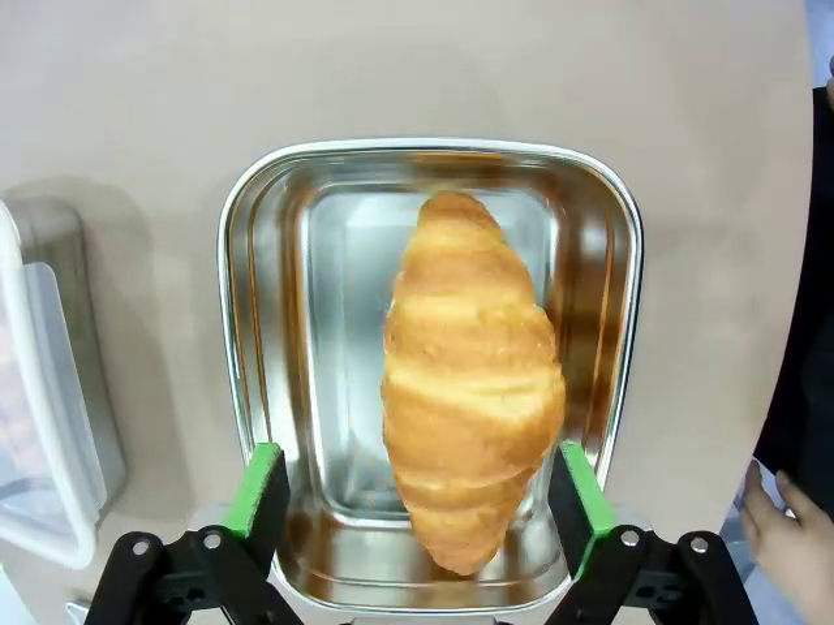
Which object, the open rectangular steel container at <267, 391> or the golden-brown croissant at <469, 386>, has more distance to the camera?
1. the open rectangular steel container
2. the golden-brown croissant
1
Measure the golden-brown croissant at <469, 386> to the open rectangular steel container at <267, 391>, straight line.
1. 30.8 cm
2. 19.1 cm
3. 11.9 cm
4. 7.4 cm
4
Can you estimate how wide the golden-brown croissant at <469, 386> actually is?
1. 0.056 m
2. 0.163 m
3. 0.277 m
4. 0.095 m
1
